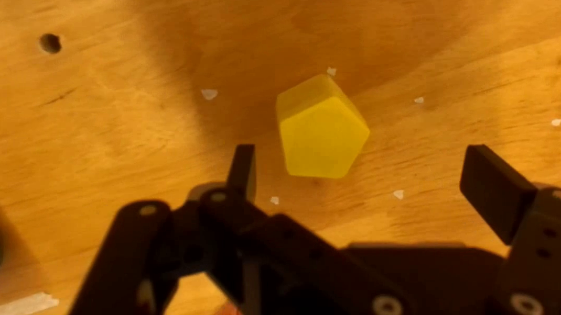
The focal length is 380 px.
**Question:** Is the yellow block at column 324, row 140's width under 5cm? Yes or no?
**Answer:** yes

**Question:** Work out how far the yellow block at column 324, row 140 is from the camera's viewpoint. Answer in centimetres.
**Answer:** roughly 17.2cm

